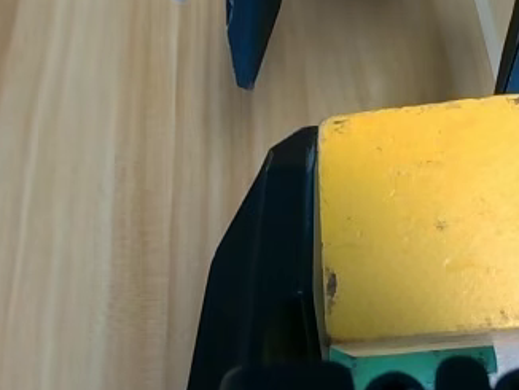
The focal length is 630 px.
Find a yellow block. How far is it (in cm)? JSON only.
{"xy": [444, 217], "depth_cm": 10.9}
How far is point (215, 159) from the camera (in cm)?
25.9
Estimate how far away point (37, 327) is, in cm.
23.0
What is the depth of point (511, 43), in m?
0.181
